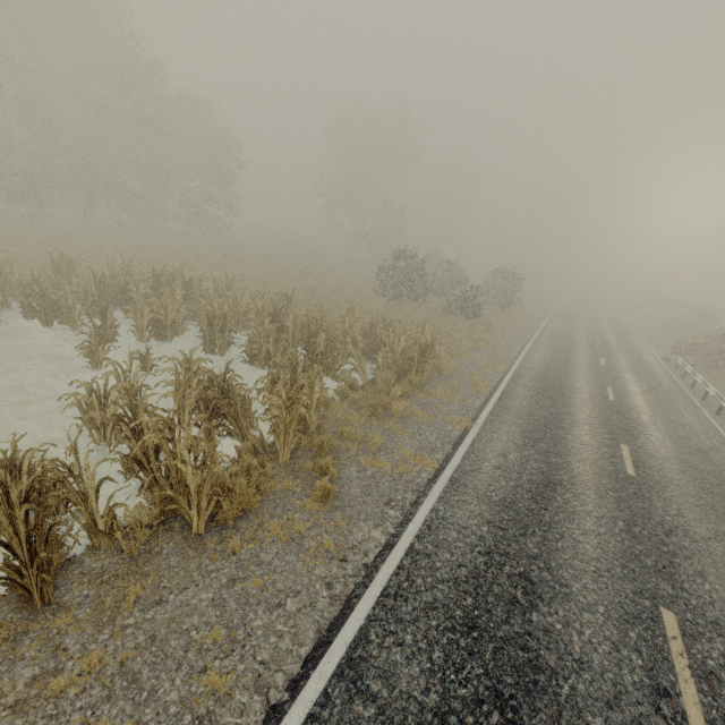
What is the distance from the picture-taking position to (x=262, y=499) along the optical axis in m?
6.18

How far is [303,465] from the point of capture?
7.21 m

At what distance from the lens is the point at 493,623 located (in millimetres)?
4637

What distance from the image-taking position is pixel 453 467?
25.7 feet

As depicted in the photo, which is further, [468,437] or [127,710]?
[468,437]

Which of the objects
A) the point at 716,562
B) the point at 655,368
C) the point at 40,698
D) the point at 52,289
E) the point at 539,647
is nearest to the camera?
the point at 40,698

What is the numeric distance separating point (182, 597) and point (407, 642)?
2766 millimetres

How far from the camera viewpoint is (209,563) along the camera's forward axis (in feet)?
16.1

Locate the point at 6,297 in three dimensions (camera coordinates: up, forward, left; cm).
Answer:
(215, 1194, 1173)

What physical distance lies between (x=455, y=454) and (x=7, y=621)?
7.46 metres

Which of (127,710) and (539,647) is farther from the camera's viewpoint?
(539,647)

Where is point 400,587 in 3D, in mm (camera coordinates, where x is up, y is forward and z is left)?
(-3060, 4934, -516)

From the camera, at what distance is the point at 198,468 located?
5.21 meters

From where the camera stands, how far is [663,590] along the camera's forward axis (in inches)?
220

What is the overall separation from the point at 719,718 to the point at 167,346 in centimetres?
1423

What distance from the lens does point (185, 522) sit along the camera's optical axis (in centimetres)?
546

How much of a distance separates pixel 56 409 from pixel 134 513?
5.93m

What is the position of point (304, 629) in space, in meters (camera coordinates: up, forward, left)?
(-3.20, 4.35, 0.70)

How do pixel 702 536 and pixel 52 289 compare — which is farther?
pixel 52 289

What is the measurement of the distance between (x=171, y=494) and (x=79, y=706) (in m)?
2.14

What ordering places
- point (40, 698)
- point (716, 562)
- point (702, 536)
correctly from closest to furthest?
point (40, 698)
point (716, 562)
point (702, 536)
